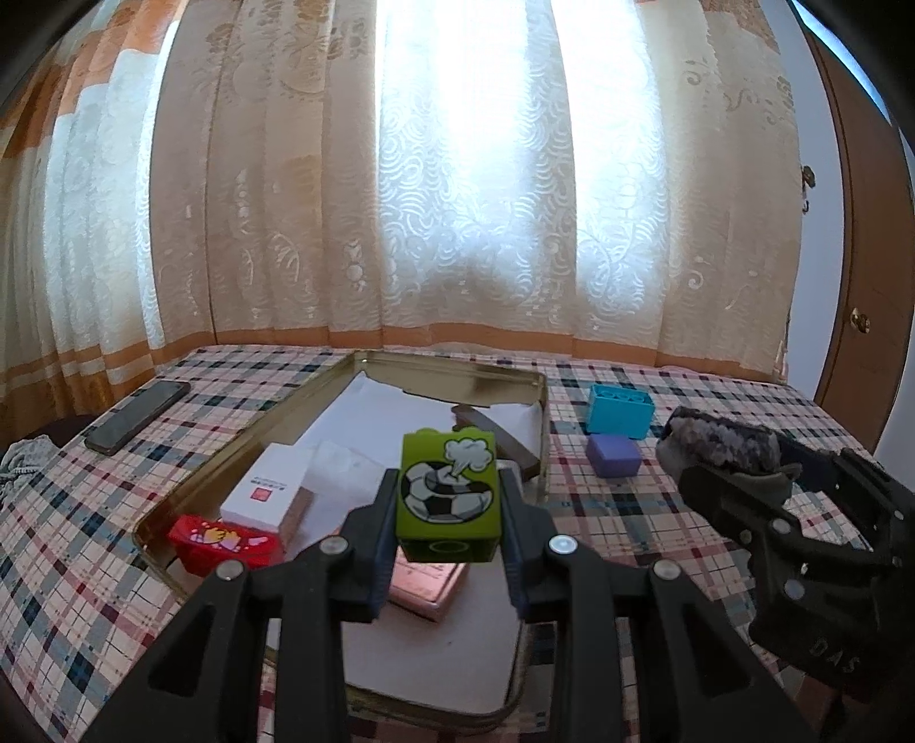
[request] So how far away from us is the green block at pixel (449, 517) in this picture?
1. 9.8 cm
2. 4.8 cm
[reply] 1. 9.8 cm
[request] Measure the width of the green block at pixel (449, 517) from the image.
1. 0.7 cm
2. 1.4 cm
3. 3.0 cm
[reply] 3. 3.0 cm
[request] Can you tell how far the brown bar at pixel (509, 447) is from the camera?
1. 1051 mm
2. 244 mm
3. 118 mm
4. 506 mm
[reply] 2. 244 mm
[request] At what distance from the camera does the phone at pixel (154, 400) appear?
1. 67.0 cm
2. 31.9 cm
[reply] 2. 31.9 cm
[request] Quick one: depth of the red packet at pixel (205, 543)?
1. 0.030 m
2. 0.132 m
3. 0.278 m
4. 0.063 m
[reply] 2. 0.132 m
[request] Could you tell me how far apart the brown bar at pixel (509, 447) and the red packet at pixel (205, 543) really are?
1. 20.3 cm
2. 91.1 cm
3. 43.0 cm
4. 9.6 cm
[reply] 1. 20.3 cm
